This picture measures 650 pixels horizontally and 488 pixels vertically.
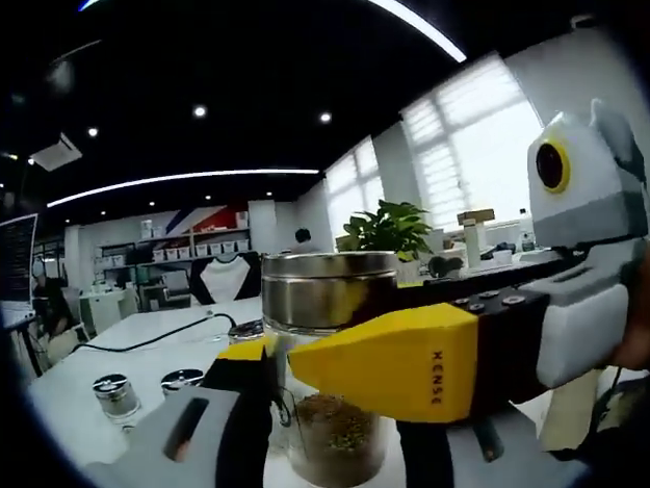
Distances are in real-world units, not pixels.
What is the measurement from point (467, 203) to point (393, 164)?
1.22 metres

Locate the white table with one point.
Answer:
(73, 406)

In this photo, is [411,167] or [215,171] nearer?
[411,167]

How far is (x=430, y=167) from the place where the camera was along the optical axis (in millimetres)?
2305

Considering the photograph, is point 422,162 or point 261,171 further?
point 261,171

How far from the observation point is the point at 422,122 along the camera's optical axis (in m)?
2.25

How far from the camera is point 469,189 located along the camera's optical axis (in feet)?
6.21

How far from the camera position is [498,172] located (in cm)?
155.5

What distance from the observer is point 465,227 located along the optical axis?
84.7cm

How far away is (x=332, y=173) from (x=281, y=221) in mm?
1982

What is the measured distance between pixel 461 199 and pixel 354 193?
2023 millimetres

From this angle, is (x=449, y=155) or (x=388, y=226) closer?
(x=388, y=226)

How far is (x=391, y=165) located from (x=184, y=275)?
13.983 feet

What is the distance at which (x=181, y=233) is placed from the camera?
4386 mm

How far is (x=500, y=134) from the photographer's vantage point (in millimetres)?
1421

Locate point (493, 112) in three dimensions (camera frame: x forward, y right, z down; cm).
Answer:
(140.8, 169.2, -133.7)

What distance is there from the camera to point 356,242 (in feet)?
3.25

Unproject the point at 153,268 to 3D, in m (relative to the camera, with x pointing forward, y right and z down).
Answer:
(3.960, -4.066, 0.592)
